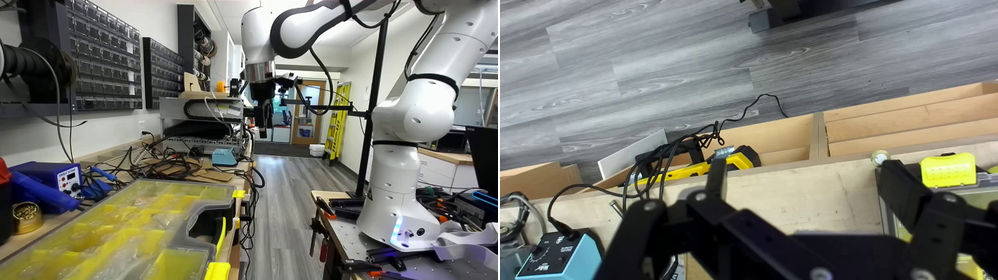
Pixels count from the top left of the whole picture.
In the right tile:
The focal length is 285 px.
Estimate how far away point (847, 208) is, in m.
0.43
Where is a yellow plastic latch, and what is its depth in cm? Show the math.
Location: (948, 170)
Edge pixels: (946, 155), (949, 186)
Apparent size = √((949 − 946)² + (186 − 155)²) = 31 px
Physical size ≈ 3.3 cm
Distance from the camera = focal length × physical size ÷ apparent size = 285 × 3.3 ÷ 31 = 30.3 cm
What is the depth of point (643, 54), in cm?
144.3
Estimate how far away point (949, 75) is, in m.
1.18
